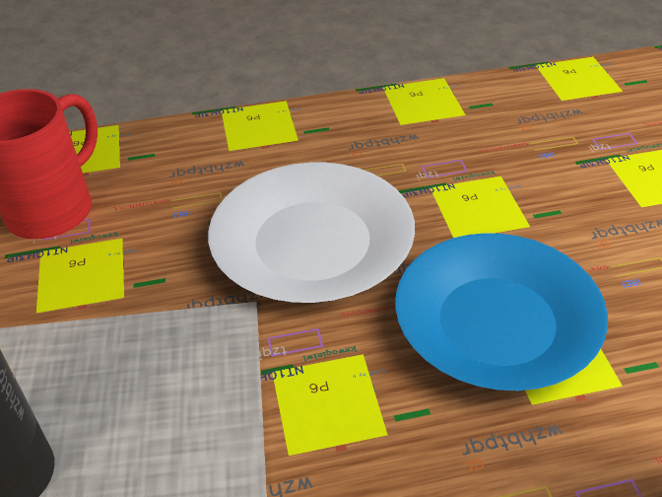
Question: Find the depth of the plate at pixel <311, 232>. (Unit: m) Just the number.
Answer: 0.645

Question: Between the spot at <12, 464> and the mug at pixel <34, 163>, which is further from where the shot was taken?
Answer: mug at pixel <34, 163>

Question: What's the spatial distance between the spot at <470, 353> and the plate at pixel <311, 232> in m? Just the number.
Answer: 0.170

Question: How much further from the camera does the spot at <321, 53> appear to be than the spot at <470, 353> in m? Just the number.
Answer: 1.896

Question: What is the depth separation between the spot at <34, 447> and the spot at <513, 265>, the farther of the two in m? Just the number.
Answer: 0.130

Question: Say the depth of the spot at <2, 334>. (Unit: m) Just the number.
Answer: 0.581

Question: Tell me the distance from the camera to the spot at <438, 289>. (Unit: m) Just the number.
Answer: 0.590

Question: how far away is the spot at <2, 334> from the mug at pixel <34, 163>
(Unit: m) Just the number.
Answer: 0.130

